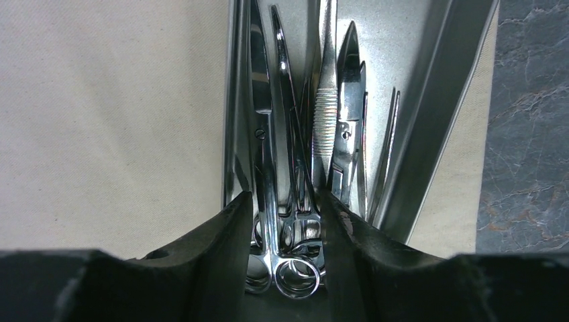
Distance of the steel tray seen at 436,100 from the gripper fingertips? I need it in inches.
3.4

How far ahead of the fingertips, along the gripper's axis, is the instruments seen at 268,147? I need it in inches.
0.5

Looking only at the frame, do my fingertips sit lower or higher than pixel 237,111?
lower

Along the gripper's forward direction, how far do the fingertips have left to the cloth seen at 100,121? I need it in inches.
0.7

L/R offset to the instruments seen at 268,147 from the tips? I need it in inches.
0.3 to the left

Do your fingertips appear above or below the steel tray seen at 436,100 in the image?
below

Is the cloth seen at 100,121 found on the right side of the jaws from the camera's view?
no

